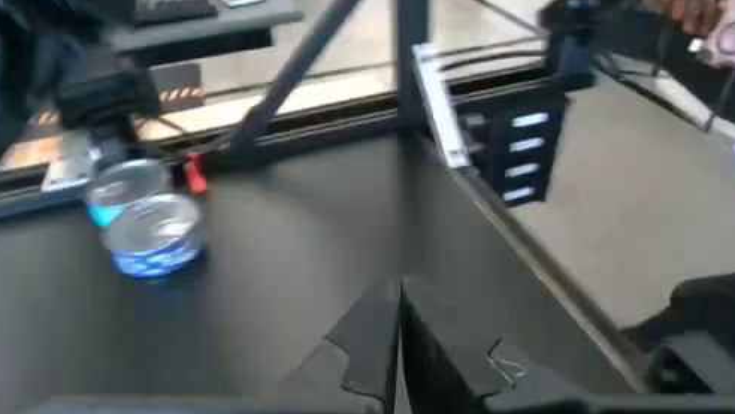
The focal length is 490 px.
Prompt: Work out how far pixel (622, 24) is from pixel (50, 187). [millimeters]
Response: Just about 2999 mm.

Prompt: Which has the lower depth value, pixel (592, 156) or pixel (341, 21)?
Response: It's pixel (341, 21).

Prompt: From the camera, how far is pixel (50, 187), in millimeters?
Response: The camera is 528 mm from pixel (50, 187).

